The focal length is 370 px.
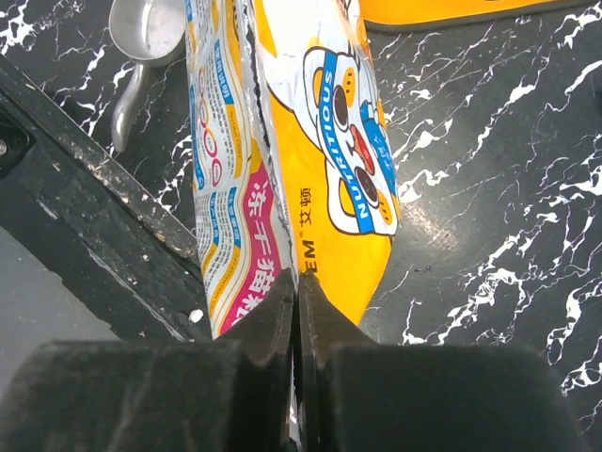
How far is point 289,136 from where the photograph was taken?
0.154m

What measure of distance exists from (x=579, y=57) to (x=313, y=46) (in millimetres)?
363

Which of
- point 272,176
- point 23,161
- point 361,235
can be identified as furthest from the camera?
point 23,161

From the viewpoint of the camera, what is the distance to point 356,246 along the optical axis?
0.601 ft

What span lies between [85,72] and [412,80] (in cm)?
37.0

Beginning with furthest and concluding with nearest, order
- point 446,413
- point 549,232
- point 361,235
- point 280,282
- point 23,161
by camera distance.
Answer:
point 23,161, point 549,232, point 361,235, point 280,282, point 446,413

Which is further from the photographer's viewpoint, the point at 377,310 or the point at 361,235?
the point at 377,310

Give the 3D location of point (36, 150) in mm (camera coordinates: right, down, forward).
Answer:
(-316, -95, 435)

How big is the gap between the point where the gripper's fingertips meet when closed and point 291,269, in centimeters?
0.6

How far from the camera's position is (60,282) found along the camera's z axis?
441 millimetres

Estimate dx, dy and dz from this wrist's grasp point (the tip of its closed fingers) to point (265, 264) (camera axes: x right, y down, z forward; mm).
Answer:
(-15, -4, 19)

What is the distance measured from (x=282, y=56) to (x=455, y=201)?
0.305 m

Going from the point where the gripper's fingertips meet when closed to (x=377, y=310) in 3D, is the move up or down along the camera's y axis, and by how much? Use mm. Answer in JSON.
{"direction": "down", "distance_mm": 71}

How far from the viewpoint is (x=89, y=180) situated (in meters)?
0.434

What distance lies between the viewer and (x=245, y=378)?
0.120 feet

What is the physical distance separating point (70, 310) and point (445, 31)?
1.754ft

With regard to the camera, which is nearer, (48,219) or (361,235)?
(361,235)

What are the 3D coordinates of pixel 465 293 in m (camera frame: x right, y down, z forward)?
(0.181, 0.070, 0.407)

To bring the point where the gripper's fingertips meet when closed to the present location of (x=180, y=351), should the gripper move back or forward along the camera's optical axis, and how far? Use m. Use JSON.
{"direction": "back", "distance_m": 0.116}

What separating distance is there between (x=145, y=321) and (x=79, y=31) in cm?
34.3

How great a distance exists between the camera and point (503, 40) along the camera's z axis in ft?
1.262

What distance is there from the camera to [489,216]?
15.70 inches

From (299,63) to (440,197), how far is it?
28.4 cm

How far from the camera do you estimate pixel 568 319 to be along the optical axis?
0.400 m

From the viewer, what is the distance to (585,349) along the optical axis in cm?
40.1

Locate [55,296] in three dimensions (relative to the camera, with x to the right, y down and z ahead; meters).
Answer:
(-0.298, 0.080, 0.443)

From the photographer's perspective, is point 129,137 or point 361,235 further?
point 129,137
